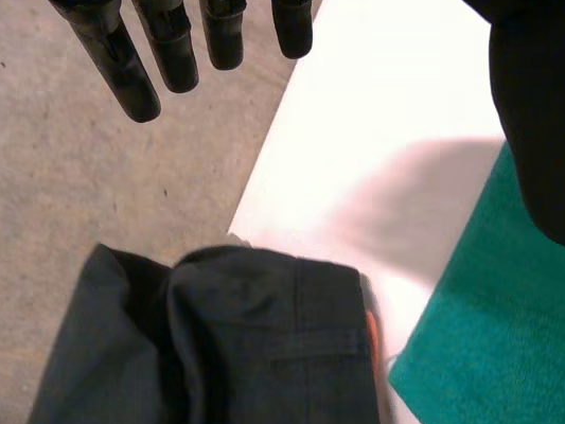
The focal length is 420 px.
In this picture, how far from the camera is the spot at (439,51)?
Answer:
Approximately 10.8 inches.
How much more depth does the spot at (142,158) have than the spot at (449,3)?
Answer:
Approximately 10.7 inches.
Would you say the spot at (266,210) or the spot at (116,407) is farther from the camera?
Answer:
The spot at (266,210).
Which of the spot at (500,396) or the spot at (236,294) is the shorter distance from the camera?
Answer:
The spot at (500,396).
Roughly how far is the spot at (500,396) from the spot at (449,3) in the actual scene?
Answer:
Approximately 10.0 inches.
